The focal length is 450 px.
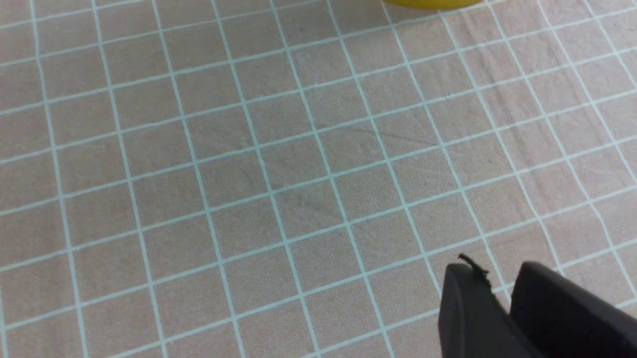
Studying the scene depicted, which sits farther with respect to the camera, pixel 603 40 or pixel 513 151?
pixel 603 40

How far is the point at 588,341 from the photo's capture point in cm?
8.5

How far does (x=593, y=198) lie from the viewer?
36.9 centimetres

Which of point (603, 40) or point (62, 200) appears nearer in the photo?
point (62, 200)

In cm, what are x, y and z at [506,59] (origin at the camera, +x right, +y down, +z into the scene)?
(16.6, -11.3, 40.6)

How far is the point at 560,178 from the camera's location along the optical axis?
0.37 meters

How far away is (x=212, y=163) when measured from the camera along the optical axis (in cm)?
34.5

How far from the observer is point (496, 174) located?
367 millimetres

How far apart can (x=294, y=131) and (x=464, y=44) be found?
17.8 cm

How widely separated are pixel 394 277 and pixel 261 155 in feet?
0.45

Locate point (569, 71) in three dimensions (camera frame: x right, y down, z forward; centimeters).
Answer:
(22.4, -10.3, 40.9)

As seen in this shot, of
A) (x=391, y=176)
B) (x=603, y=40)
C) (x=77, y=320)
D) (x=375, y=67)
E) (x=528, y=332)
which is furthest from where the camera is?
(x=603, y=40)

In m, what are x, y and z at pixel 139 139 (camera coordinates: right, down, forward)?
(-0.140, -0.034, 0.345)

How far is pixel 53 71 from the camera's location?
35.7 centimetres

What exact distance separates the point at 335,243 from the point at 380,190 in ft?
0.18

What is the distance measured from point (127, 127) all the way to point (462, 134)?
0.27m

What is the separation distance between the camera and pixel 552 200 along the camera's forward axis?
1.196 feet

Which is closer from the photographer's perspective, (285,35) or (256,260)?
(256,260)

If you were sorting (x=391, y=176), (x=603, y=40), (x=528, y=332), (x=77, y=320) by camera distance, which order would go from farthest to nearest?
(x=603, y=40), (x=391, y=176), (x=77, y=320), (x=528, y=332)

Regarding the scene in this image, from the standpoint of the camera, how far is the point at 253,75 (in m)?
0.37

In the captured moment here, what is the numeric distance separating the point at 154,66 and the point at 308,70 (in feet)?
0.41

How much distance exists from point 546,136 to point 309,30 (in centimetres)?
22.3

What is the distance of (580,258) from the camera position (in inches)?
13.80
